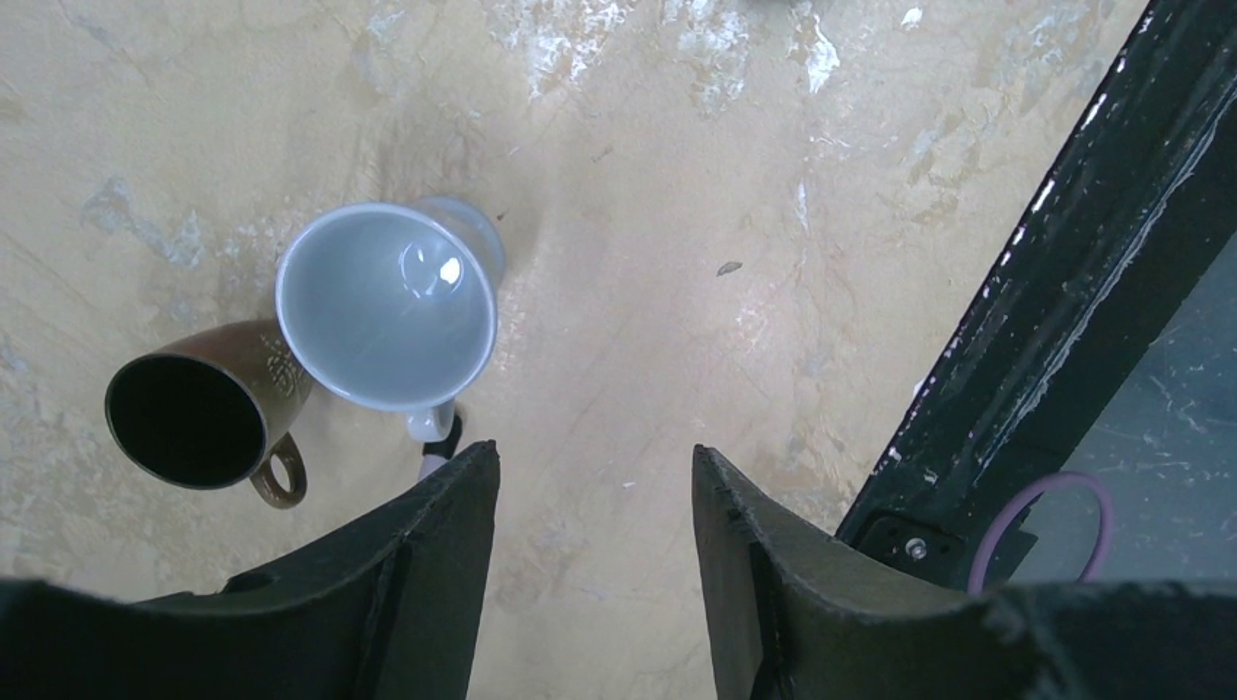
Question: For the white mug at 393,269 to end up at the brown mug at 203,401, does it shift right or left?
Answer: left

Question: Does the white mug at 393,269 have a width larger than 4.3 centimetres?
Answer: yep

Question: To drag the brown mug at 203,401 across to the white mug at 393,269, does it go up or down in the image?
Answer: up

